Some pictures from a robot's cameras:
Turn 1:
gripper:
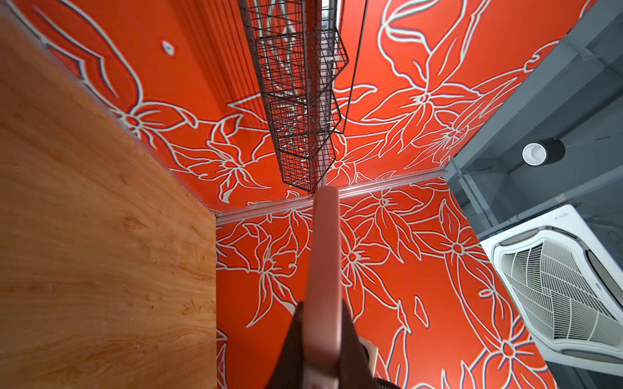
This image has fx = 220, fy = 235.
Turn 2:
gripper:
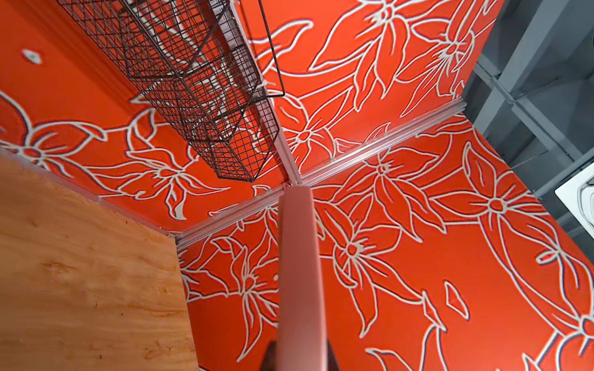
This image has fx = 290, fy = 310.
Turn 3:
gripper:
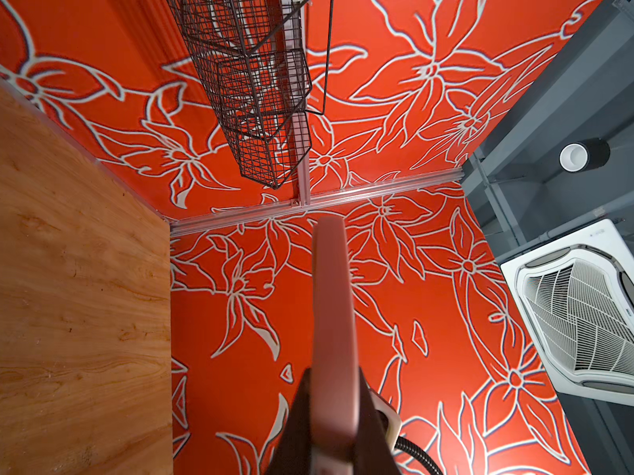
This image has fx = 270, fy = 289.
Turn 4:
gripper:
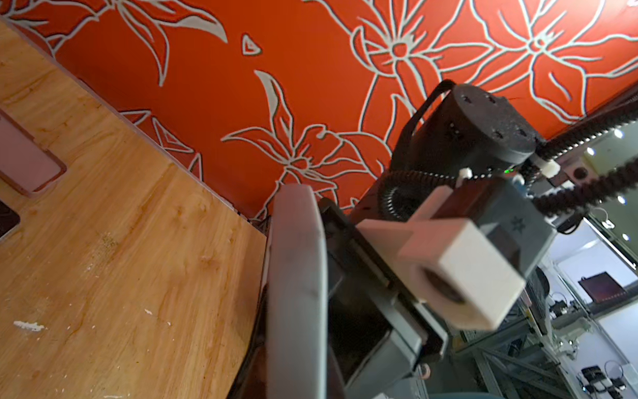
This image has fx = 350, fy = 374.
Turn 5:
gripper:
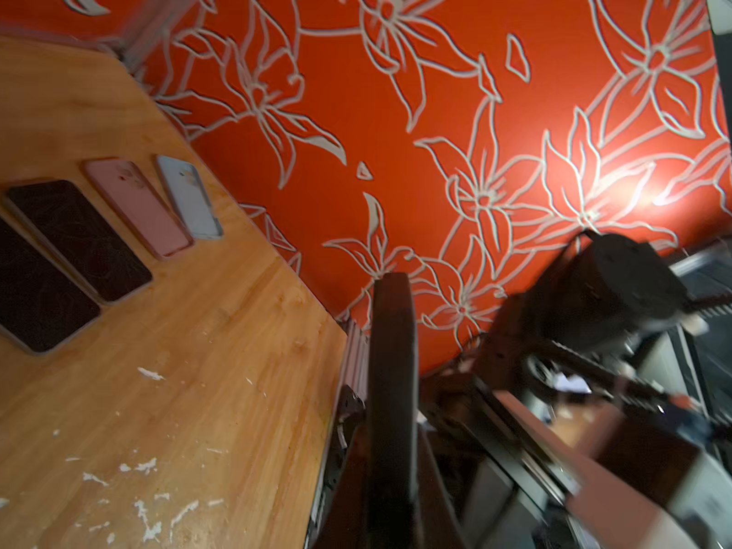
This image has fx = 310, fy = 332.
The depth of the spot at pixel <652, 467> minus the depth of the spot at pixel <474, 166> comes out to -56 cm.
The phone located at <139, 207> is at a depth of 46 cm.
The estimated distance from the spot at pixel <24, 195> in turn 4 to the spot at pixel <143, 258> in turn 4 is 17 cm.
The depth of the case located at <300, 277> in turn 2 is 8 cm.
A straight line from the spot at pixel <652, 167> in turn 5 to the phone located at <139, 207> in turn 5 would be 98 cm long.
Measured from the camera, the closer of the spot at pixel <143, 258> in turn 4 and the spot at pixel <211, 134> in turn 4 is the spot at pixel <143, 258> in turn 4.
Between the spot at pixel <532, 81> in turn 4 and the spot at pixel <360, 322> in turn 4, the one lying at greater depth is the spot at pixel <532, 81> in turn 4.
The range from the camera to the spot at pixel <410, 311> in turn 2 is 70 cm.
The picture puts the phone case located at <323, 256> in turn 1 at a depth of 7 cm.
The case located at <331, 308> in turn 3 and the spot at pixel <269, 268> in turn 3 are 75 cm apart.
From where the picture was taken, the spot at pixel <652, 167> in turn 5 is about 63 cm away.
